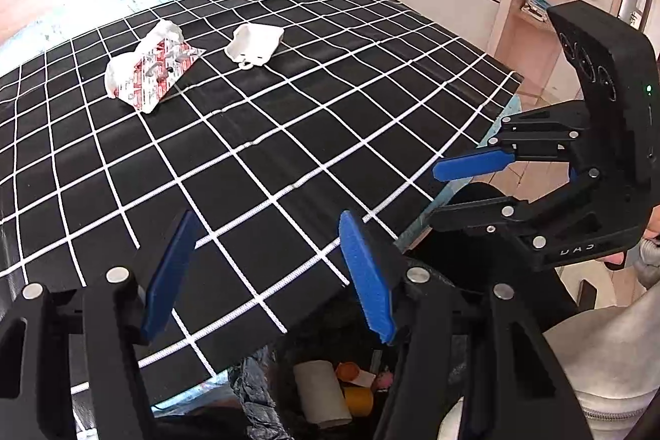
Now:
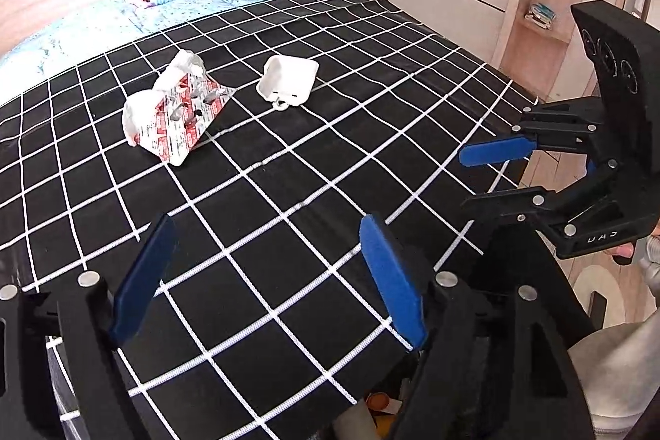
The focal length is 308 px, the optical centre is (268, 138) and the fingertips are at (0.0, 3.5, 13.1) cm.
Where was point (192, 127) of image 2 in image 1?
[163, 81]
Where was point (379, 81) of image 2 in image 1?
[344, 47]
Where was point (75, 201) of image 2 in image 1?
[58, 145]
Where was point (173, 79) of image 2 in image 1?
[151, 43]
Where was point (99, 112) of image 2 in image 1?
[87, 74]
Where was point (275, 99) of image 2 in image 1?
[242, 60]
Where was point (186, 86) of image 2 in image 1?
[162, 48]
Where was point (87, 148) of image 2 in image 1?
[74, 104]
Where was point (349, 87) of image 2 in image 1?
[314, 52]
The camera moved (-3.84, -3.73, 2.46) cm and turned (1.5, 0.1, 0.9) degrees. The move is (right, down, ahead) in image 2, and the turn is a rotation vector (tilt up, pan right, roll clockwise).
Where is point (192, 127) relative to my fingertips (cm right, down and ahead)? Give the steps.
In image 1: (163, 81)
Lens distortion: too large to triangulate
Estimated depth ≈ 26.4 cm
Right of the camera ≈ -6.7 cm
Down from the camera ≈ -1.0 cm
From the fingertips = (right, down, depth) − fingertips = (-6.7, -1.0, 26.4) − (0.0, 3.5, 13.1) = (-6.7, -4.5, 13.3) cm
Between the fingers? no
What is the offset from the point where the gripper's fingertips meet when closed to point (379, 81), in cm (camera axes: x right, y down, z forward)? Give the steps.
In image 1: (344, 47)
Lens distortion: too large to triangulate
Estimated depth ≈ 33.8 cm
Right of the camera ≈ 12.9 cm
Down from the camera ≈ -6.7 cm
From the fingertips = (right, down, depth) − fingertips = (12.9, -6.7, 33.8) − (0.0, 3.5, 13.1) = (12.9, -10.2, 20.7) cm
Between the fingers? no
